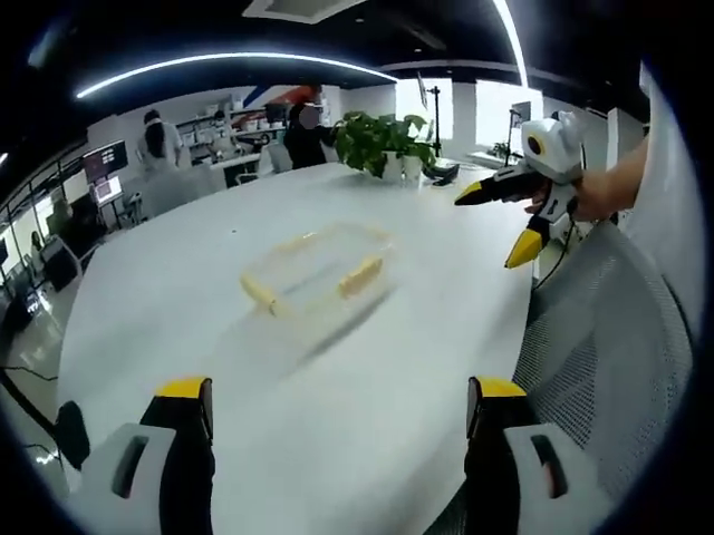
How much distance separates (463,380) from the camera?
0.649ft

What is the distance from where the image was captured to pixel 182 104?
268.6cm

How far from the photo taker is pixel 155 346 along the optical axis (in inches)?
9.19

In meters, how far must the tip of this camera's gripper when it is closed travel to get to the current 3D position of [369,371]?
0.108

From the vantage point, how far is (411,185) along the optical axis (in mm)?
807

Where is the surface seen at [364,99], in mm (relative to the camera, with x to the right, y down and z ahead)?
(296, -4107, 4575)

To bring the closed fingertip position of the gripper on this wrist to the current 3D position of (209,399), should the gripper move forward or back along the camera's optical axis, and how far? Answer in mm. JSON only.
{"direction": "back", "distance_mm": 42}

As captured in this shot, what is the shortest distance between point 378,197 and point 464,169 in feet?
2.698

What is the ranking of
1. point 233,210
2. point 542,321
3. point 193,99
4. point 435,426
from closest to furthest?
point 435,426 < point 542,321 < point 233,210 < point 193,99

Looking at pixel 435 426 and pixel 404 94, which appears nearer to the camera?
pixel 435 426

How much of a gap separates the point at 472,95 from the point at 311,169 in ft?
14.941

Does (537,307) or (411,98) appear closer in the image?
(537,307)

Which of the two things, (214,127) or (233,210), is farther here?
(214,127)

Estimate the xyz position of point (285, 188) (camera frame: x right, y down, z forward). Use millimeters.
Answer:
(-259, -319, 853)

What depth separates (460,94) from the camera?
344.2 cm

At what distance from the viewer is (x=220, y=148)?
3569 mm

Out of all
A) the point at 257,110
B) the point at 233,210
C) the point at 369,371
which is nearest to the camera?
the point at 369,371

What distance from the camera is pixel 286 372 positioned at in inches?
8.58

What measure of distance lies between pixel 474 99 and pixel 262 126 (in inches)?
172.05

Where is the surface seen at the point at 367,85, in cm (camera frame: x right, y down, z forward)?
(37.4, -442.2, 433.2)

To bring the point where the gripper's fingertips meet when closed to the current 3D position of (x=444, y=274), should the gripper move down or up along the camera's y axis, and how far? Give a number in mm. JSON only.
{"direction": "up", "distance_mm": 45}

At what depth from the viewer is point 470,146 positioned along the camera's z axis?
3.832 metres

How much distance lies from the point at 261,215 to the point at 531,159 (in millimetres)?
628

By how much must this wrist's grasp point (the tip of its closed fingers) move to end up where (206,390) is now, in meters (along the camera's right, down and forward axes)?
(-0.063, 0.004, -0.042)

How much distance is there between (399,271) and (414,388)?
194 mm

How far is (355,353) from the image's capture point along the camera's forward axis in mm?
238

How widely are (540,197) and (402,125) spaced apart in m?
0.619
